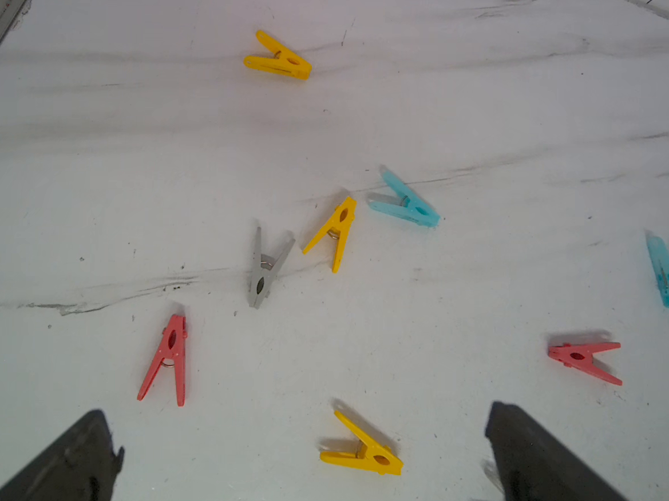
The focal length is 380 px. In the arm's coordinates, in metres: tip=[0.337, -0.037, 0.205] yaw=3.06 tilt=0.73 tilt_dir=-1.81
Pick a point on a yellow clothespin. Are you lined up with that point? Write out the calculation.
Yellow clothespin: pixel (364, 447)
Spot straight below the gripper: (252, 346)
Offset right in the picture ≈ 0.078 m
Offset up in the picture ≈ -0.063 m
Picture right, in the arm's axes = (cos(yaw), sin(yaw)) = (cos(3.06), sin(3.06)) = (-0.997, 0.082)
Picture up, in the arm's axes = (-sin(yaw), cos(yaw)) = (-0.082, -0.997)
Move = offset right × picture right + offset up × picture up = 0.078 × (-0.997, 0.082) + (-0.063) × (-0.082, -0.997) = (-0.073, 0.069) m
Target = tip + move = (0.337, -0.037) + (-0.073, 0.069) = (0.264, 0.032) m
Distance to move = √((-0.073)² + 0.069²) = 0.100 m
Lined up (within 0.02 m)? 0.100 ≥ 0.02, so no
